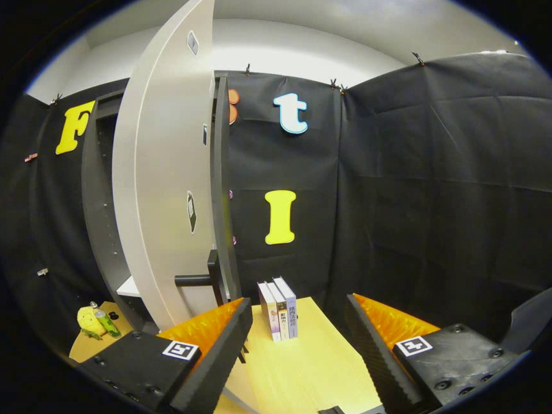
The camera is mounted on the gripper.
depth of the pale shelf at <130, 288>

roughly 44.4 cm

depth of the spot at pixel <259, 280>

roughly 106.6 cm

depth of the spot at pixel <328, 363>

roughly 44.4 cm

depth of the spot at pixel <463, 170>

roughly 48.1 cm

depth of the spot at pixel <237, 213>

roughly 98.1 cm

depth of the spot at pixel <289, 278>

roughly 112.6 cm

